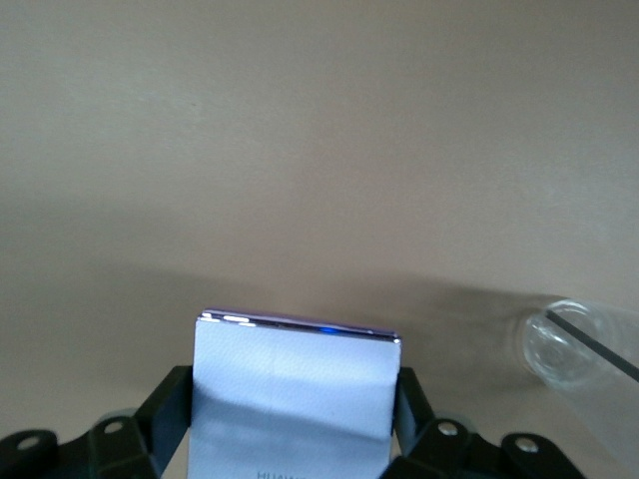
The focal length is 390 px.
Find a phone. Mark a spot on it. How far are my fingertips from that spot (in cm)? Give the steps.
Where the fingertips would meet: at (296, 381), depth ≈ 16.4 cm
Phone: at (294, 393), depth ≈ 13.9 cm
Forward = object depth − fingertip depth = 13.9 − 16.4 = -2.5 cm
Right of the fingertips ≈ 0.1 cm
Down from the fingertips ≈ -0.5 cm
Straight-line distance = √(forward² + right² + down²) = √((-2.5)² + 0.1² + (-0.5)²) = 2.6 cm
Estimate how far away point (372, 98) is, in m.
0.255
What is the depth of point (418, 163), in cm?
25.8
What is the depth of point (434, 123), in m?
0.256
